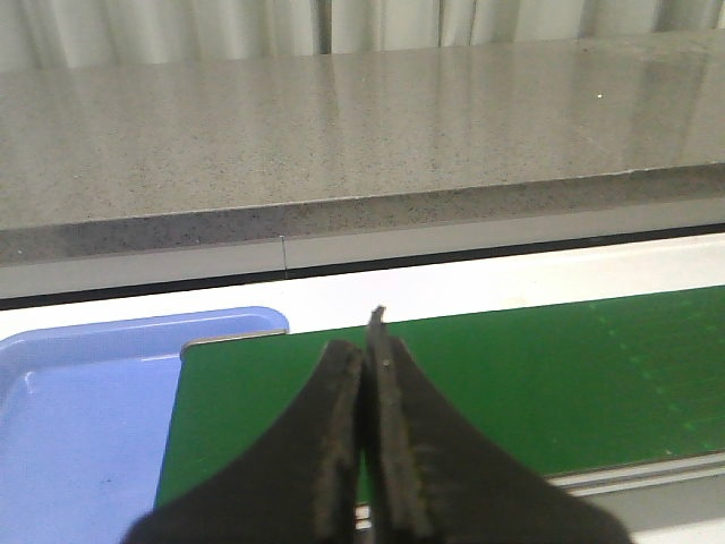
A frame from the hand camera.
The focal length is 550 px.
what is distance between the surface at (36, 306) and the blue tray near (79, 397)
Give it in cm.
about 16.3 cm
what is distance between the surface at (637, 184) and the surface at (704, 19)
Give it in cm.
about 81.6 cm
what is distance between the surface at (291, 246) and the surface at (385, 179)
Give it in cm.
about 12.3 cm
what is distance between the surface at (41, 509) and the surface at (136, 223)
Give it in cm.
about 26.1 cm
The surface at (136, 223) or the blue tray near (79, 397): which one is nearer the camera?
the blue tray near (79, 397)
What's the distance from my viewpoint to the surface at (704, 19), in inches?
about 46.0 in
